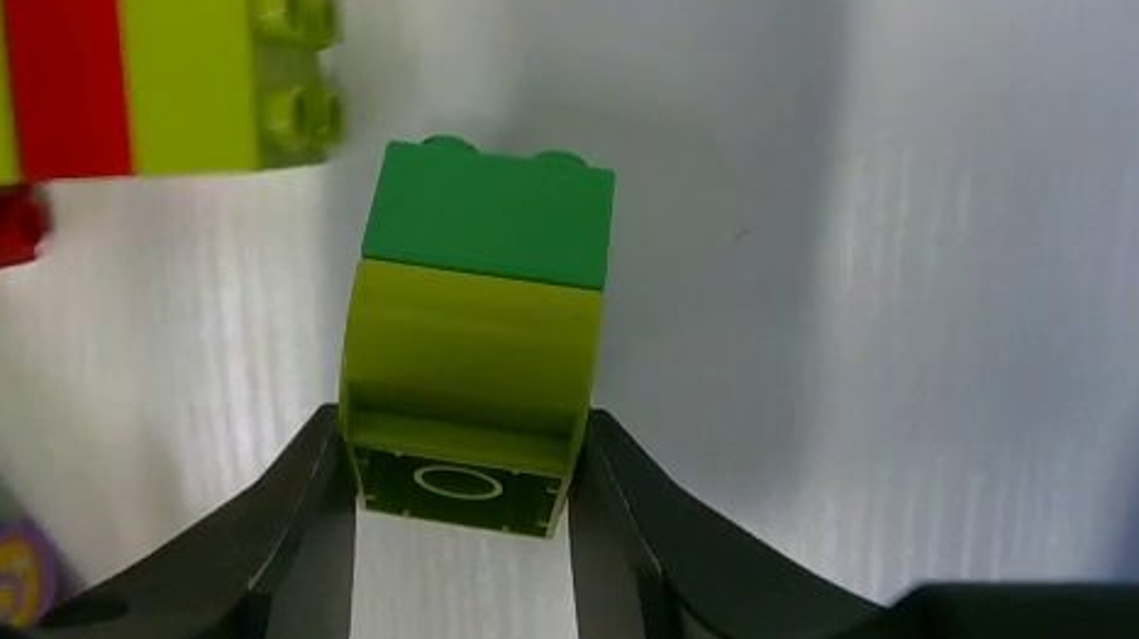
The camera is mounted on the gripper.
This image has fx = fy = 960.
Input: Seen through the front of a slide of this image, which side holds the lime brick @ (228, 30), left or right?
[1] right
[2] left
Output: 2
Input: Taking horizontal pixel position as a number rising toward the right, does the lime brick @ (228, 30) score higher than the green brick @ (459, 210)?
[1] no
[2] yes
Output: 1
